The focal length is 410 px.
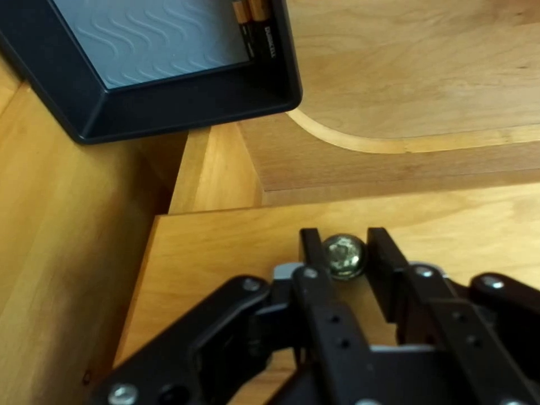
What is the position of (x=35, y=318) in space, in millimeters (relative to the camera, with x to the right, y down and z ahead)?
(-148, 73, 261)

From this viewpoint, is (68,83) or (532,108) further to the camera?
(532,108)

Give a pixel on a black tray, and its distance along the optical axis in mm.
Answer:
(185, 107), 295 mm

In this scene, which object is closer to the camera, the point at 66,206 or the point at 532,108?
the point at 66,206

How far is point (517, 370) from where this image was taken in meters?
0.077

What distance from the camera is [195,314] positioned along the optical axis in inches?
4.21

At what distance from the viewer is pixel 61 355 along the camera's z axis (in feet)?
0.913

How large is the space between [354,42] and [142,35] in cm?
15.1

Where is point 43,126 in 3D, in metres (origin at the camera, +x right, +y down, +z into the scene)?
(-0.152, -0.051, 0.279)

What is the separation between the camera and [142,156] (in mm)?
387

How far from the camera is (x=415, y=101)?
13.55 inches

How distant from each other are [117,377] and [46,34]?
0.264 m

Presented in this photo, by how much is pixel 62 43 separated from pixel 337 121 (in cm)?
22.1

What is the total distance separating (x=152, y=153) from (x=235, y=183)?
10.1cm

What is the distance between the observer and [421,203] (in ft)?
0.623

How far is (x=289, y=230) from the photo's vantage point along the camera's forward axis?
198 millimetres

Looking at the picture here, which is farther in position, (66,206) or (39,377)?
(66,206)

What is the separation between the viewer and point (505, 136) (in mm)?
358
